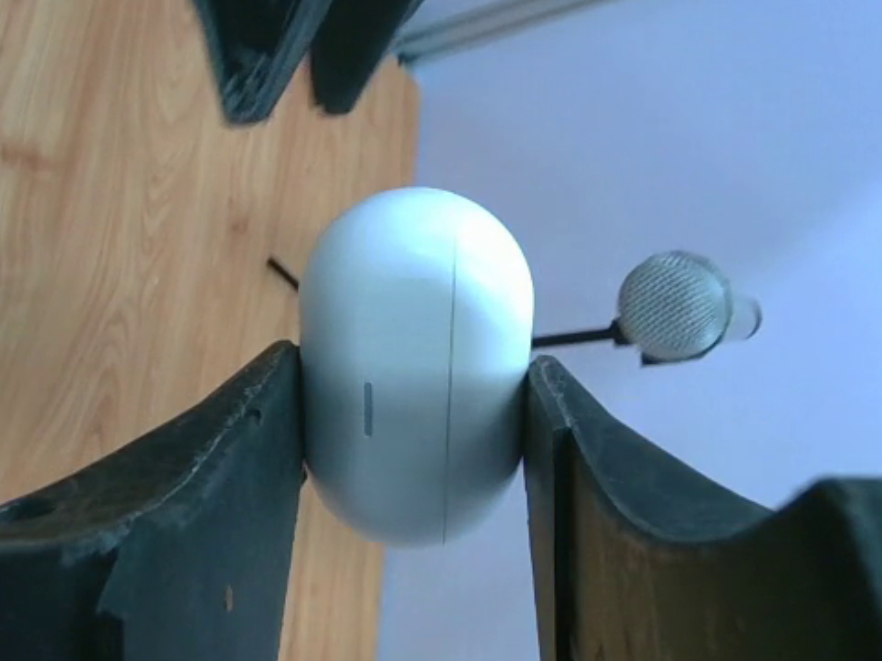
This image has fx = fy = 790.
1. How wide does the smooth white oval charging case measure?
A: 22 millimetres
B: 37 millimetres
B: 37 millimetres
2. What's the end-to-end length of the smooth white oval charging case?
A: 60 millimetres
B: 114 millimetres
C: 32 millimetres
A: 60 millimetres
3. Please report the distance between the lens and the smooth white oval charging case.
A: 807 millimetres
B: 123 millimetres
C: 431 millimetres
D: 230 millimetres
B: 123 millimetres
